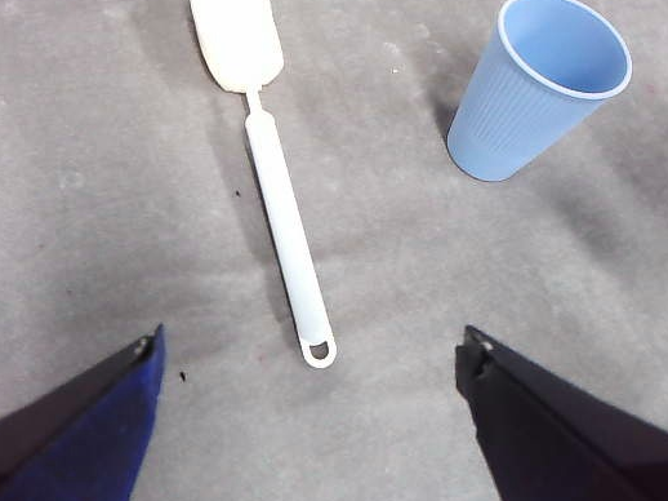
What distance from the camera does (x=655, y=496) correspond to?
0.072 m

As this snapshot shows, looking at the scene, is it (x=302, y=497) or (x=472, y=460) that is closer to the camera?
(x=302, y=497)

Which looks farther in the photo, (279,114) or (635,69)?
(635,69)

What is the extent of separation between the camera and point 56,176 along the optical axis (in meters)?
0.348

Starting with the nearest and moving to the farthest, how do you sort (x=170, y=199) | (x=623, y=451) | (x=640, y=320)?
(x=623, y=451), (x=170, y=199), (x=640, y=320)

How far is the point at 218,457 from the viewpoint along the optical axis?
29.8 centimetres

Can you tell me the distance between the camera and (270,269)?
0.351 meters

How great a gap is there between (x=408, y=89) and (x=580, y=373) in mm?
233

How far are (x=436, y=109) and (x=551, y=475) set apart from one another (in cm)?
37.8

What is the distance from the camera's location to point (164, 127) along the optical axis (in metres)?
0.382

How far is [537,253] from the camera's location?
15.82 inches

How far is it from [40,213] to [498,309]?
28.3 centimetres

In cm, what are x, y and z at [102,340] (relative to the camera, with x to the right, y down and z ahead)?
(-12.3, 4.8, 31.1)

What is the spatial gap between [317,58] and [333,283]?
0.611 ft

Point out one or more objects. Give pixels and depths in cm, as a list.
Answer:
- cup (535, 93): 32.6 cm
- whole brush (265, 138): 36.6 cm

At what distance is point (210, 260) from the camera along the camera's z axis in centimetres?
34.6

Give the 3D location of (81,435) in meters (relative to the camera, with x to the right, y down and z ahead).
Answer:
(-0.040, 0.029, 0.092)

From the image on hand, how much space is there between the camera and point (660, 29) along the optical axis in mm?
552
